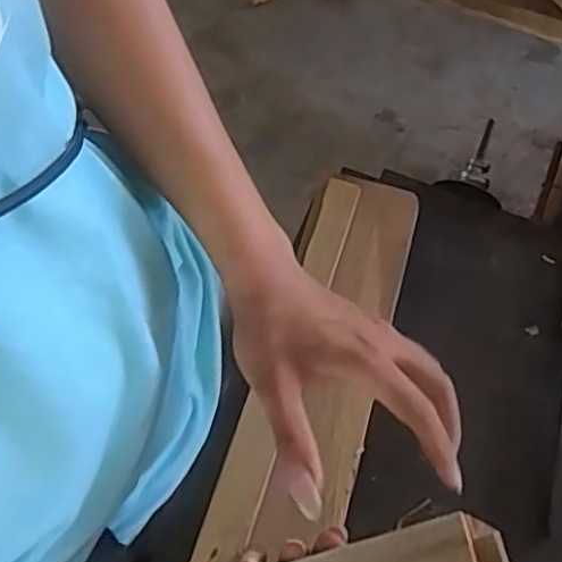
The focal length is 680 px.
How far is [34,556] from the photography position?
368mm

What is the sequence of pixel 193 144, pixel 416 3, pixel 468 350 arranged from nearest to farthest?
pixel 193 144
pixel 468 350
pixel 416 3

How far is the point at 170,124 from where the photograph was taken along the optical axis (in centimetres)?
38.1

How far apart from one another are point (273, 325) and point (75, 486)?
0.123 metres

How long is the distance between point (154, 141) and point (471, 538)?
0.262 meters

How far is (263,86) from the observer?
1.608 m

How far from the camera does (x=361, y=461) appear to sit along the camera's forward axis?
1.816ft

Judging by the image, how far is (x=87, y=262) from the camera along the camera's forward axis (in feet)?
1.096

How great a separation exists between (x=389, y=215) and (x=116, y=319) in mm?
301

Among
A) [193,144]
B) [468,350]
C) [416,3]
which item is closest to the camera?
[193,144]

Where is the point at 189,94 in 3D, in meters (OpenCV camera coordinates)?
(-0.053, -0.109, 0.386)

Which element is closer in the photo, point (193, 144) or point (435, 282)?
point (193, 144)

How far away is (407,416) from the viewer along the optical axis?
0.387m

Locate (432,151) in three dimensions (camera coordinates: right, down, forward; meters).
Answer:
(0.356, -0.306, 1.536)

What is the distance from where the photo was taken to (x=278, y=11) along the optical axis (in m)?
1.674

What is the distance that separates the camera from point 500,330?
0.577 meters

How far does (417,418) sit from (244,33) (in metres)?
1.463

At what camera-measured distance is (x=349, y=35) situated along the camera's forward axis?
1.631 meters

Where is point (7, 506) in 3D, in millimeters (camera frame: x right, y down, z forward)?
(-118, 95, 335)

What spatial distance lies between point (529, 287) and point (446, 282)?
0.238 ft

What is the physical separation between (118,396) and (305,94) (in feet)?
4.338
